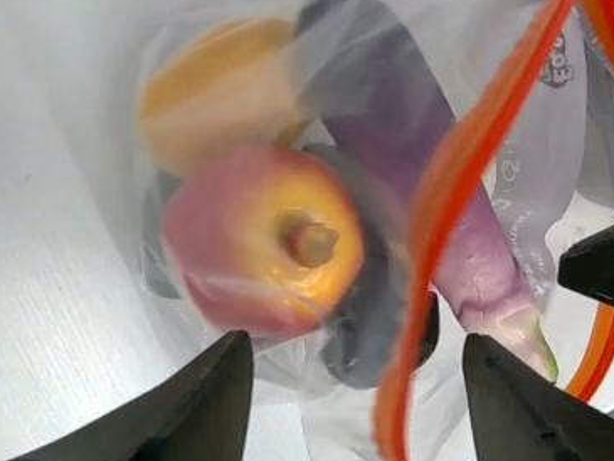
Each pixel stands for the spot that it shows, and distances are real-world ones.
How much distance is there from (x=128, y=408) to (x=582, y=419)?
0.067m

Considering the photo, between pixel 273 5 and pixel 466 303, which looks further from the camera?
pixel 273 5

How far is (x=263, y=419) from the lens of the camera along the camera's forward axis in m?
0.397

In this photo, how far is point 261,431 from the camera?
0.397 m

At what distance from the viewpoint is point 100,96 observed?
362 millimetres

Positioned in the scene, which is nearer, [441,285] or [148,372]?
[441,285]

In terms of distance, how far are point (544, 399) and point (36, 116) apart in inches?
12.72

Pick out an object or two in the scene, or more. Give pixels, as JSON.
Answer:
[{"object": "gaping zip-top bag", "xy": [529, 148]}]

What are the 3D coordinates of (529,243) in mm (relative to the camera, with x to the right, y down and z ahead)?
(83, 5, 238)

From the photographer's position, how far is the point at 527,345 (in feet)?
0.774

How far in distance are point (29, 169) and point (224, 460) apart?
279 millimetres

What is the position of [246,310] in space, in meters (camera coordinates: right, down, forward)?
(-0.022, 0.030, 0.246)

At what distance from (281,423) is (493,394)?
29.7cm

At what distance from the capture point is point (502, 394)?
0.111 meters

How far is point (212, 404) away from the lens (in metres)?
0.112

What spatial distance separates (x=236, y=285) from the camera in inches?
9.58

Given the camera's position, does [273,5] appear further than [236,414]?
Yes

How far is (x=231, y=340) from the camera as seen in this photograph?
14.1 centimetres
